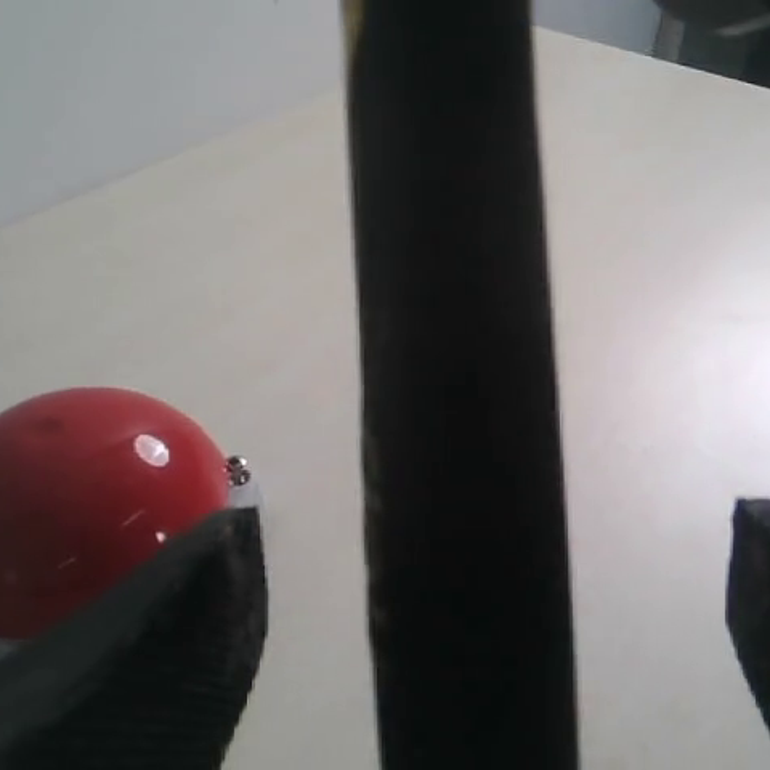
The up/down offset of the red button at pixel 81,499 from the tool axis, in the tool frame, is 4.7 cm down.
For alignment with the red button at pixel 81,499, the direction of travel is left.
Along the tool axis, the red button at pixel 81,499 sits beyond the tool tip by 9.5 cm.
